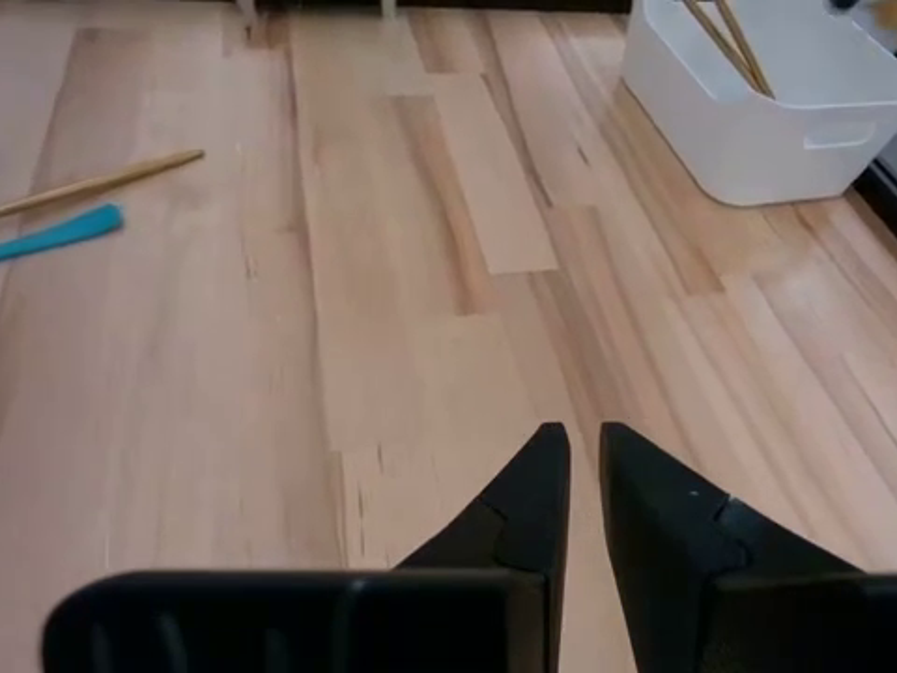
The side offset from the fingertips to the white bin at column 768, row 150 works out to 132 mm right.
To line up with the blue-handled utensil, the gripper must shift left.
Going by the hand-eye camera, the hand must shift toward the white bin up.
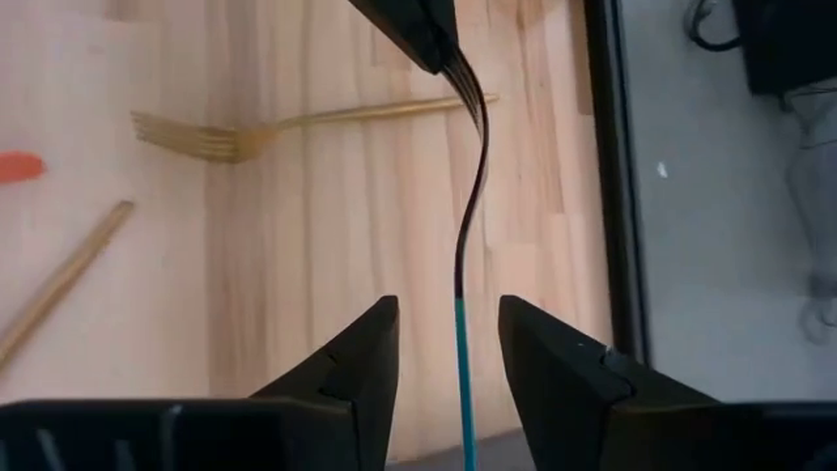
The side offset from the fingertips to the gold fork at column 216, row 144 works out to 112 mm left.
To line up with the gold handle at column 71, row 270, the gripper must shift left.
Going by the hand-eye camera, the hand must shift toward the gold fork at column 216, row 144 up.
